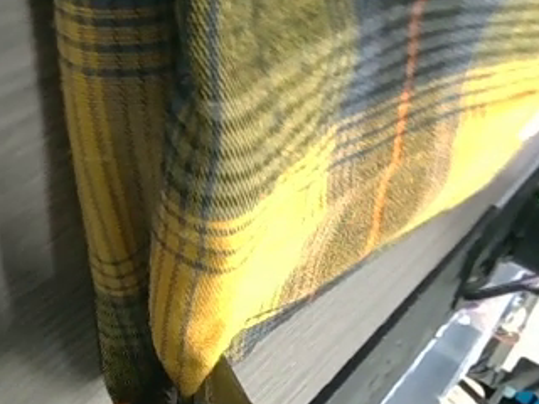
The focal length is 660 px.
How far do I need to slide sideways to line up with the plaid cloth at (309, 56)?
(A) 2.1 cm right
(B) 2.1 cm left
(A)
